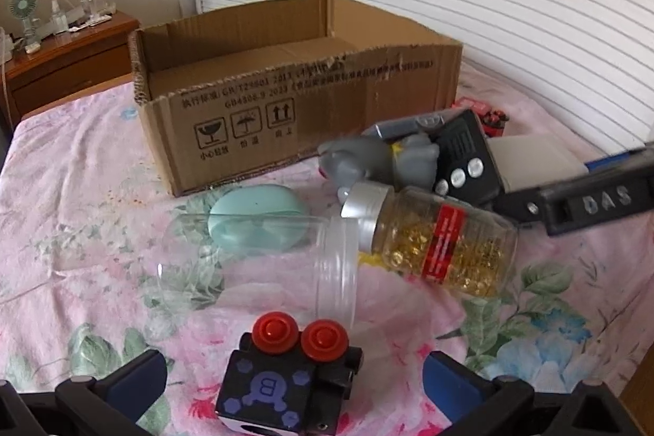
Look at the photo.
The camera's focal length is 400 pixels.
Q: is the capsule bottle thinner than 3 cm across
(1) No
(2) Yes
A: (1)
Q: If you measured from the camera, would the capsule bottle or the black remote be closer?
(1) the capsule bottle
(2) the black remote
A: (1)
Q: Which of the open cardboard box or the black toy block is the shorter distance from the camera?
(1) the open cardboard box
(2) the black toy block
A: (2)
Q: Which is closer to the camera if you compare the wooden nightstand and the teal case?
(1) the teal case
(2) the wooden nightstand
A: (1)
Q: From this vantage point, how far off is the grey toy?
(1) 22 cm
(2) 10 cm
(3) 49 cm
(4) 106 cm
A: (1)
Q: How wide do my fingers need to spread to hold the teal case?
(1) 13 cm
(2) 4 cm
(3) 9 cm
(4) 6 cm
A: (4)
